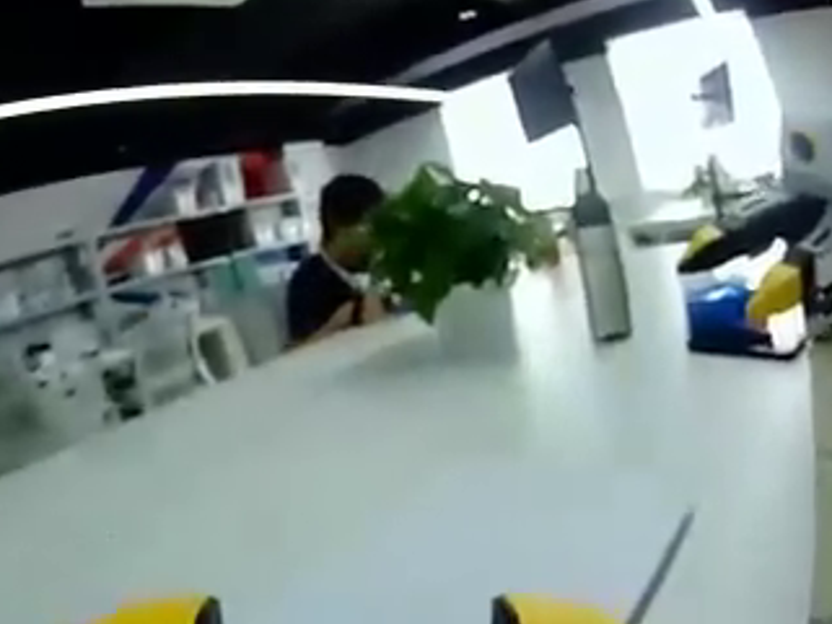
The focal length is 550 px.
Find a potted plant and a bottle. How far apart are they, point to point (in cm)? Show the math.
Potted plant: at (454, 242), depth ~ 85.3 cm
Bottle: at (592, 216), depth ~ 77.1 cm
Gap in the image plane ~ 21.1 cm
Depth gap = 85.3 - 77.1 = 8.2 cm
Distance = sqrt(gap in the image plane**2 + depth gap**2) = sqrt(21.1**2 + 8.2**2) = 22.6 cm
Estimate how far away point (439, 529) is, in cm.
42.7
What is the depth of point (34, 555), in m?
0.554
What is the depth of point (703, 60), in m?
3.786
